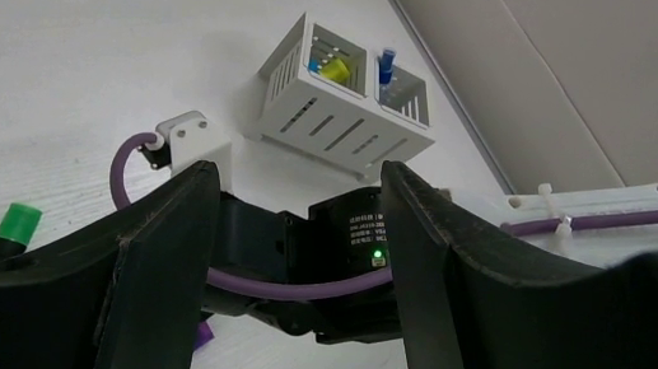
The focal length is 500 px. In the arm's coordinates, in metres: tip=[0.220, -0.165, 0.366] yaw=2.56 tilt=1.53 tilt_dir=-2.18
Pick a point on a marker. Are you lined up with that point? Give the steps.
Marker: pixel (10, 241)
Where the gripper would land if it went straight down: (83, 361)
Offset right in the picture ≈ -0.078 m
Offset up in the picture ≈ 0.079 m
Picture right, in the arm's axes = (cos(yaw), sin(yaw)) = (cos(2.56), sin(2.56)) = (-0.836, 0.549)
Picture up, in the arm's axes = (-sin(yaw), cos(yaw)) = (-0.549, -0.836)
Move = offset right * picture right + offset up * picture up = -0.078 * (-0.836, 0.549) + 0.079 * (-0.549, -0.836) = (0.022, -0.109) m
Target = tip + move = (0.220, -0.165) + (0.022, -0.109) = (0.242, -0.274) m
Length of the move = sqrt(0.022^2 + (-0.109)^2) = 0.111 m
Lined up (within 0.02 m)? 0.111 >= 0.02, so no
